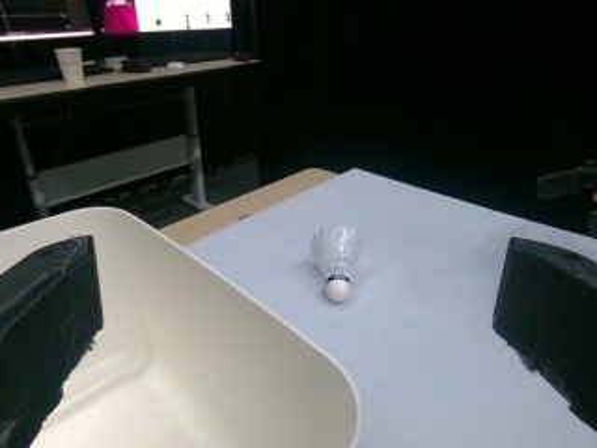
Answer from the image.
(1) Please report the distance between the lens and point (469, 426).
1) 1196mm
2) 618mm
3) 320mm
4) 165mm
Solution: 3
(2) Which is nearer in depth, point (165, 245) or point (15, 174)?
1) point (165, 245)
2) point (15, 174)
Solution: 1
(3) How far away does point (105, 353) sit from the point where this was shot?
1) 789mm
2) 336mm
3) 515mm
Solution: 2
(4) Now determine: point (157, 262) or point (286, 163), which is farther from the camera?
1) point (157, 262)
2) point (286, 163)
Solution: 2
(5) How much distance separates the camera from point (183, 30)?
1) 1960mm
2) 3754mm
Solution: 1
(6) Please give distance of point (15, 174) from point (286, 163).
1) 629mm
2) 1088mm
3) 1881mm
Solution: 2
